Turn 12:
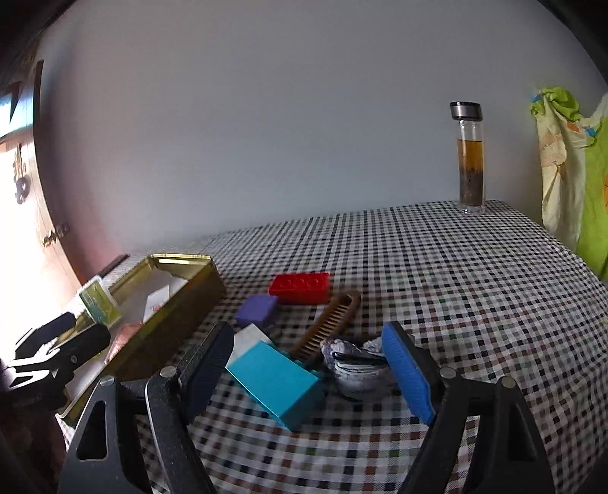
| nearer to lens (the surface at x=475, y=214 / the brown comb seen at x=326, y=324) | The brown comb seen at x=326, y=324 |
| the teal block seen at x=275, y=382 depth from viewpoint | 14.1 cm |
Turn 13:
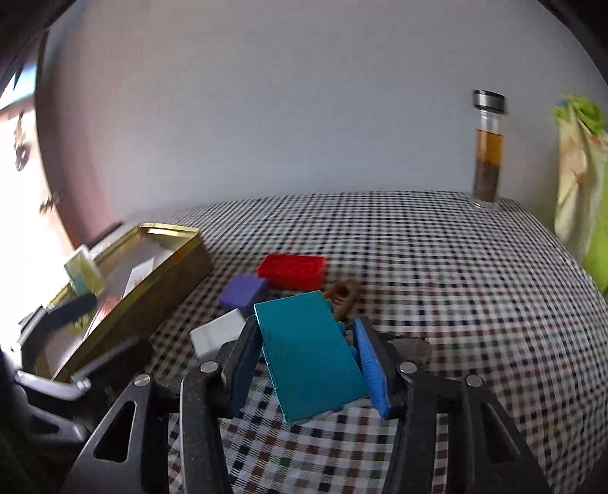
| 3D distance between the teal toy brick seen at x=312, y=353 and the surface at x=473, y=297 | 17.8 cm |
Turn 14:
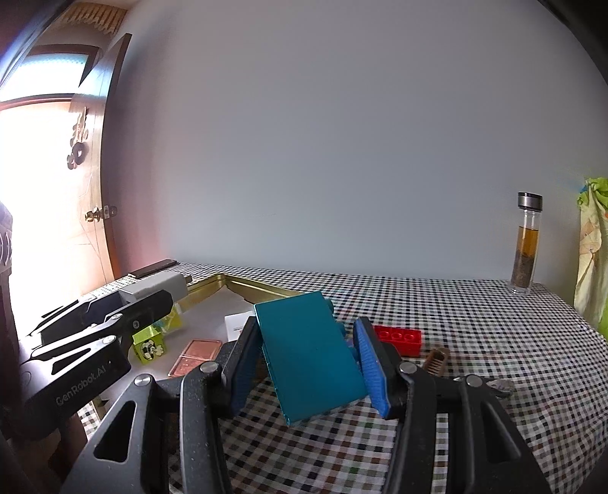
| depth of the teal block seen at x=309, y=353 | 10.0 cm |
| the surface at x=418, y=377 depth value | 6.7 cm |
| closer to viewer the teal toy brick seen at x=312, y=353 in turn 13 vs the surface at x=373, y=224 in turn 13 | The teal toy brick seen at x=312, y=353 in turn 13 |
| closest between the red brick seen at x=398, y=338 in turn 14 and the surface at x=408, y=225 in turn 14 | The red brick seen at x=398, y=338 in turn 14 |
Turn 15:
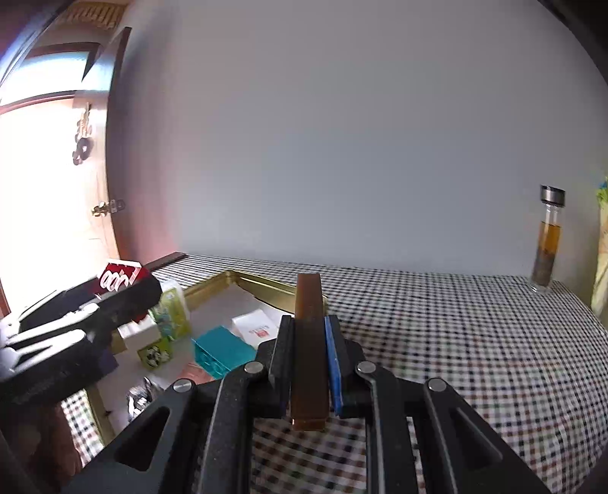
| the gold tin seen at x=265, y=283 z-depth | 34.3 cm |
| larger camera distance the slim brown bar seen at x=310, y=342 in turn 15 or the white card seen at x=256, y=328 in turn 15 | The white card |
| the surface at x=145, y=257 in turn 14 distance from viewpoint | 79.0 cm |
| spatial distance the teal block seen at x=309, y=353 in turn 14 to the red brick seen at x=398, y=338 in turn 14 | 19.0 cm |
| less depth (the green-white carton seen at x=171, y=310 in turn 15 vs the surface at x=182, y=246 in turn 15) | The green-white carton seen at x=171, y=310 in turn 15 |
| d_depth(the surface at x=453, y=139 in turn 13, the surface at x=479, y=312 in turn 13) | 16.2 cm |
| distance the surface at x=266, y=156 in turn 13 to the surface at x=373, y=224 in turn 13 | 25.8 cm |
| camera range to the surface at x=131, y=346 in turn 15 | 19.0 cm |
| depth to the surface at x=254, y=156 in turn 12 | 44.4 cm |
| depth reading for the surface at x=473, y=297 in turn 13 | 18.1 cm |
